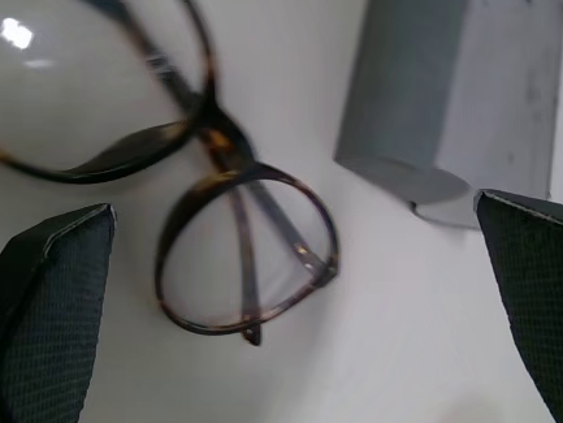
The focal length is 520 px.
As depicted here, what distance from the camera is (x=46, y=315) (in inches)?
2.60

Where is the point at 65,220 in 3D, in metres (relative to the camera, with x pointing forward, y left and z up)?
(0.080, 0.035, -0.001)

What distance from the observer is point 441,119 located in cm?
16.6

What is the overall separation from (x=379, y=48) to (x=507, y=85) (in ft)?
0.329

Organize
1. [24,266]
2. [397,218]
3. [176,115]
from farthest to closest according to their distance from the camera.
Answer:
[397,218] > [176,115] > [24,266]

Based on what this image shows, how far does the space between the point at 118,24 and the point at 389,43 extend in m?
0.094

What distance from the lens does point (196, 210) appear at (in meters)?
0.131

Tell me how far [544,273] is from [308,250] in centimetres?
9.2

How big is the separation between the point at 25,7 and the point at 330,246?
0.386ft

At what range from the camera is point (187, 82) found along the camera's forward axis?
0.412 ft

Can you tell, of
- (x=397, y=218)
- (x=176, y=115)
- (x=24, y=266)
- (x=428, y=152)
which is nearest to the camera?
(x=24, y=266)

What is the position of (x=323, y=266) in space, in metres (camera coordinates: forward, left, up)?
(0.174, -0.014, -0.018)

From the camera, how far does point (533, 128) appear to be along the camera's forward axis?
23.4 cm

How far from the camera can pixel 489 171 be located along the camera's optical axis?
0.233 meters

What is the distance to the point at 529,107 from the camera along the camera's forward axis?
0.237 metres

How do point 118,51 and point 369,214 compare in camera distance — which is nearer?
point 118,51

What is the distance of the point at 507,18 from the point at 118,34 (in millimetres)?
209

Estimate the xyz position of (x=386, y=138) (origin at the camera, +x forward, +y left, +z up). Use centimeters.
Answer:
(16.5, -3.3, 2.3)

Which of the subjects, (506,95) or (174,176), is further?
(506,95)

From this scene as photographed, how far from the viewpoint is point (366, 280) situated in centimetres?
19.5

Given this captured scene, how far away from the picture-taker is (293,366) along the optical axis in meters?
0.166

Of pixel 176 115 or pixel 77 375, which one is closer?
pixel 77 375

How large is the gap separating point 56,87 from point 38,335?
0.058m
